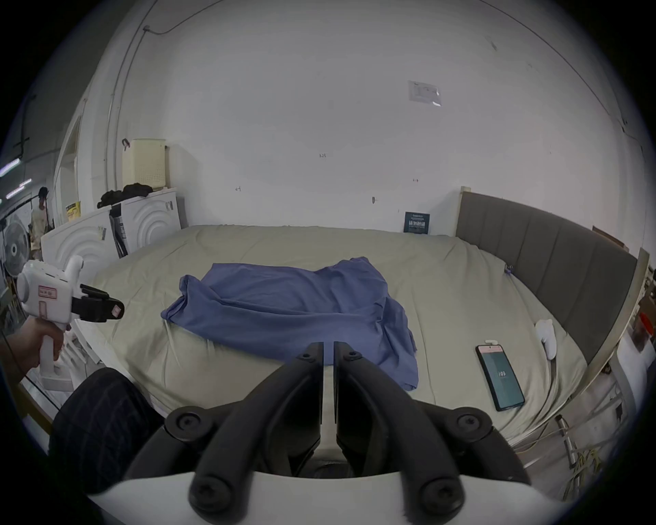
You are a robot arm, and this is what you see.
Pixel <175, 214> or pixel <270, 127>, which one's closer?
That would be pixel <270, 127>.

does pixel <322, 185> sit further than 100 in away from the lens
No

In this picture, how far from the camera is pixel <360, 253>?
I'd say 31.1 in.

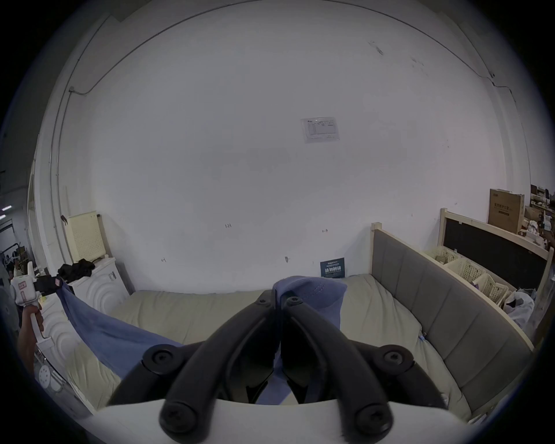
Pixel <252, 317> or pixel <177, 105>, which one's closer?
That would be pixel <252, 317>.

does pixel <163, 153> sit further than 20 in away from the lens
Yes

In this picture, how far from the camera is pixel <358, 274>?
I'd say 40.2 in.

